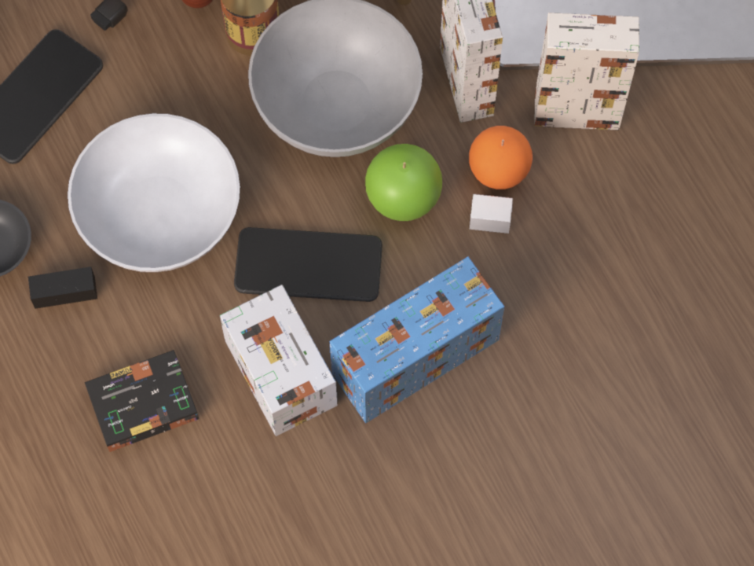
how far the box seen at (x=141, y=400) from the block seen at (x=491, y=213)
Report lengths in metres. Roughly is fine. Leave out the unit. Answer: 0.4
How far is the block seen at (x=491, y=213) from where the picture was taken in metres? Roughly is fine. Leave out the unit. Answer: 2.0
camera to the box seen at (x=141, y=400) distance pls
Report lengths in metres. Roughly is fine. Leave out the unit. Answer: 2.0
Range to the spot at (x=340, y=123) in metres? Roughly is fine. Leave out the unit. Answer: 2.1
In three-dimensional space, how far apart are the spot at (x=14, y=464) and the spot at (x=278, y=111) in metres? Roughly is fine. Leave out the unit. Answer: 0.5
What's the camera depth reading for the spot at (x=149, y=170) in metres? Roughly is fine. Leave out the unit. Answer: 2.1
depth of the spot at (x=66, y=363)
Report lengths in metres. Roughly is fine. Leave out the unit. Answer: 2.0
